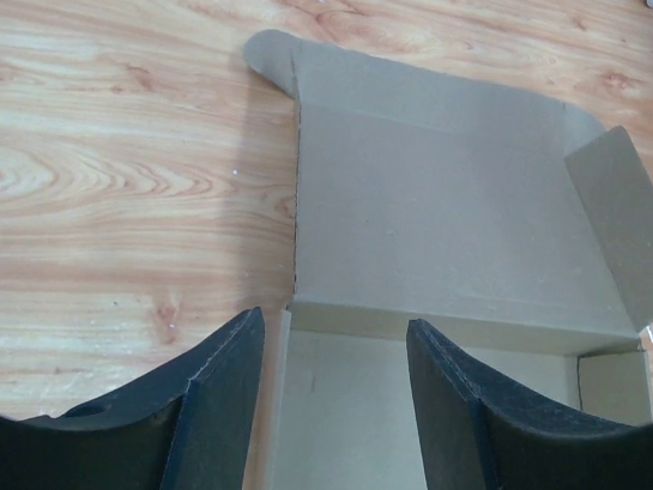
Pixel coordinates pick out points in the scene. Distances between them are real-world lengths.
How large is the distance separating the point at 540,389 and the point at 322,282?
19.8 cm

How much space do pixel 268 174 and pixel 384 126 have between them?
10.8 centimetres

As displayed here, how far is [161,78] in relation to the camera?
1.169 feet

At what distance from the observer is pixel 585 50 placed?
0.486 metres

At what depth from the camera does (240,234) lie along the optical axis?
33.5cm

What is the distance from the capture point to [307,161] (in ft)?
1.150

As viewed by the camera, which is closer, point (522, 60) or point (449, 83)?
point (449, 83)

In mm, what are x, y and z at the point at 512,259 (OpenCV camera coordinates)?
(138, 11, 344)

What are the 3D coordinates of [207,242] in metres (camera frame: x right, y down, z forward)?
(-0.082, -0.001, 0.328)

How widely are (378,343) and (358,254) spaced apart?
69 mm

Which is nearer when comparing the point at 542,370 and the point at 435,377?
the point at 435,377

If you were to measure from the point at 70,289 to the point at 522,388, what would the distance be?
0.947 feet

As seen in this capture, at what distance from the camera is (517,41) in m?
0.464

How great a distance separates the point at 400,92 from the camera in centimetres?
40.7

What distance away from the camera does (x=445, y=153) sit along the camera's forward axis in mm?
394

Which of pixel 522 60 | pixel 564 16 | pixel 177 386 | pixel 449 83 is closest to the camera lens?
pixel 177 386

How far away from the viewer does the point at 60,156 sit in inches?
12.61

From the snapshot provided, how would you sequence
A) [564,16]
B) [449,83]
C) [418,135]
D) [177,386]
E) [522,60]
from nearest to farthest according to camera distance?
[177,386], [418,135], [449,83], [522,60], [564,16]

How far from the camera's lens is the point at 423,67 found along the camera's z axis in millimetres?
423

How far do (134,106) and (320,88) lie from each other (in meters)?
0.144

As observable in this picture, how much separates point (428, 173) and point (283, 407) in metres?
0.212

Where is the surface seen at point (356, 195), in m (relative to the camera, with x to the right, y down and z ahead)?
(0.022, -0.036, 0.348)

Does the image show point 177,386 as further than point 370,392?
No
